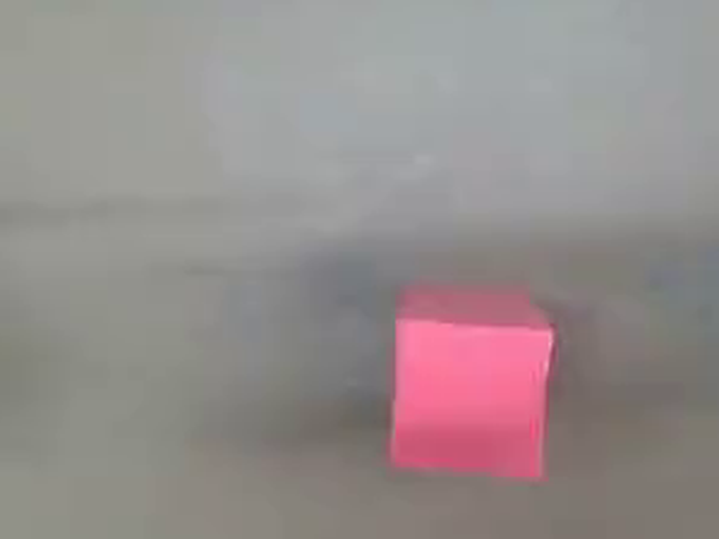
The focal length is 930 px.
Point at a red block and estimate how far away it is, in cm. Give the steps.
Pixel: (475, 348)
Edge pixels: (396, 379), (544, 386)
Apparent size = sqrt((544 - 396)**2 + (386 - 379)**2) = 148 px
Actual size ~ 5.7 cm
Distance = focal length * actual size / apparent size = 930 * 5.7 / 148 = 35.8 cm
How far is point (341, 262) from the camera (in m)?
0.478
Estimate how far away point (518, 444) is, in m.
0.360
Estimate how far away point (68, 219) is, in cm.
48.5
